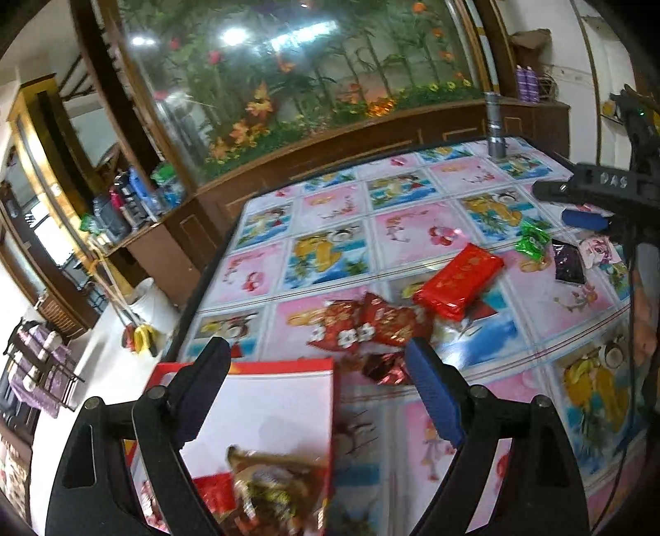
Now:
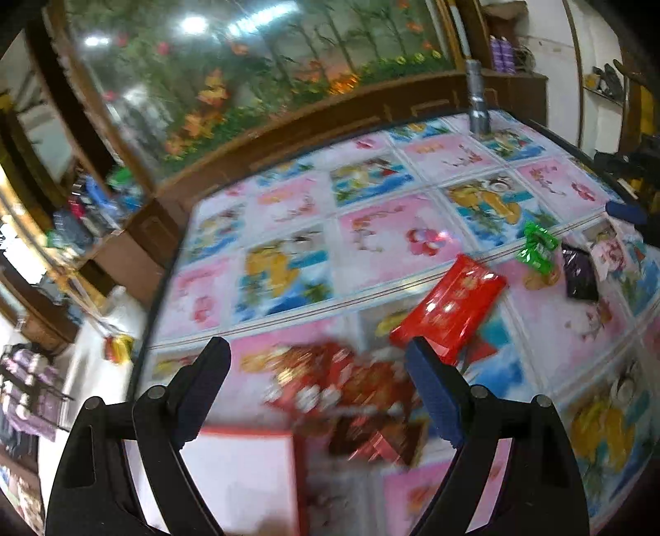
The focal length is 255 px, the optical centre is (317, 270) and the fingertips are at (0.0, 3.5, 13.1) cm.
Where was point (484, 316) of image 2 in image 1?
[486, 286]
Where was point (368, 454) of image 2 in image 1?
[394, 379]
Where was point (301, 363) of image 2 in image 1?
[342, 311]
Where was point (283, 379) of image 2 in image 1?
[327, 324]
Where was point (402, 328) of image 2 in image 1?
[422, 291]
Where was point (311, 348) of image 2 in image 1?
[351, 301]
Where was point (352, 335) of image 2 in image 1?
[384, 295]
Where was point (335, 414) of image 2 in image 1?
[366, 353]
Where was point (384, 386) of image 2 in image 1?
[408, 325]
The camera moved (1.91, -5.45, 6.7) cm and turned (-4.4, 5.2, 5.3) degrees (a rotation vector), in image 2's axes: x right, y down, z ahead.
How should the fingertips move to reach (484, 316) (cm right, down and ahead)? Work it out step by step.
In image 1: (486, 286)
Lens distortion: too large to triangulate
Depth by eye ≈ 17.1 cm
Right of the camera ≈ 13.4 cm
Down from the camera ≈ 3.7 cm
Offset = (right, down, depth) − fingertips = (13.4, 3.7, 17.1) − (0.0, 3.5, 13.1) = (13.4, 0.2, 4.0) cm
Between the fingers? no
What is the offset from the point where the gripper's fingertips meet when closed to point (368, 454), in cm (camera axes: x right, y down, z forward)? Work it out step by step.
In image 1: (394, 379)
Lens distortion: too large to triangulate
Depth by eye ≈ 13.8 cm
Right of the camera ≈ 3.4 cm
Down from the camera ≈ 12.5 cm
Offset = (right, down, depth) − fingertips = (3.4, 12.5, 13.8) − (0.0, 3.5, 13.1) = (3.4, 9.0, 0.7) cm
Between the fingers? no
